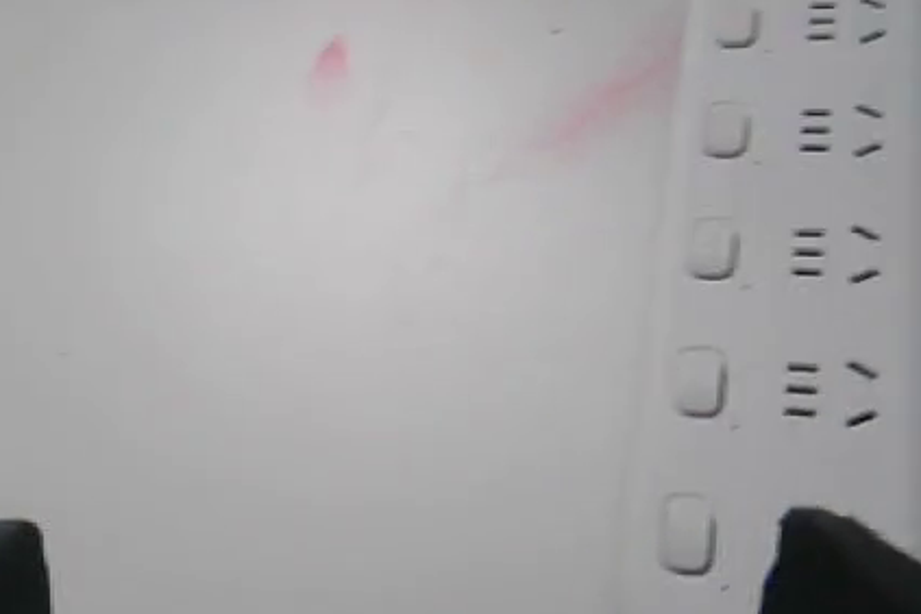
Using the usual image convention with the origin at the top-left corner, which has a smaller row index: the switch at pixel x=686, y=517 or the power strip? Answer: the power strip
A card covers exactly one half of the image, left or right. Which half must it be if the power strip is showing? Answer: left
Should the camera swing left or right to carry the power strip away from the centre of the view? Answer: left
